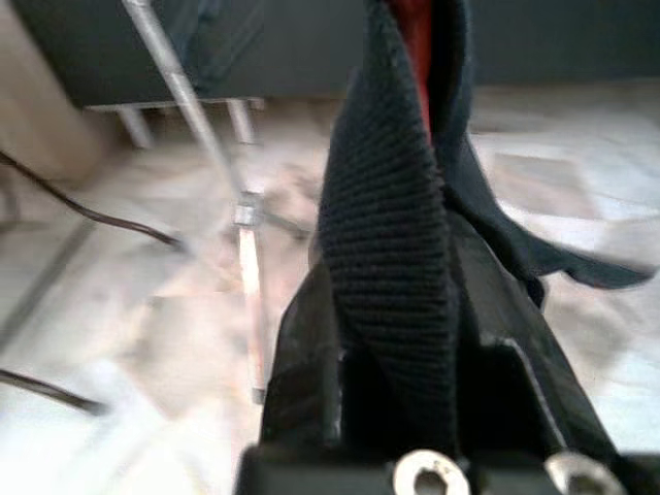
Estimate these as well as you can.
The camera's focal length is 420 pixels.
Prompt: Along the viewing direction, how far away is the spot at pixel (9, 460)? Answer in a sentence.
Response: Relative to the camera, the spot at pixel (9, 460) sits at a depth of 79.8 cm.

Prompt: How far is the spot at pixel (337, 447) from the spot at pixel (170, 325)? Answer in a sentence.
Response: Measured in 3D, the distance from the spot at pixel (337, 447) to the spot at pixel (170, 325) is 98.6 cm.

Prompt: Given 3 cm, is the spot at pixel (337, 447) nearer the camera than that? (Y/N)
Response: N

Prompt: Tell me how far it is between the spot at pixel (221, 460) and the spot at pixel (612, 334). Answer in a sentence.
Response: The vector from the spot at pixel (221, 460) to the spot at pixel (612, 334) has a length of 80.0 cm.

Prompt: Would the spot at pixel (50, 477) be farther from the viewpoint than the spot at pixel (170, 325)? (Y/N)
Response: N

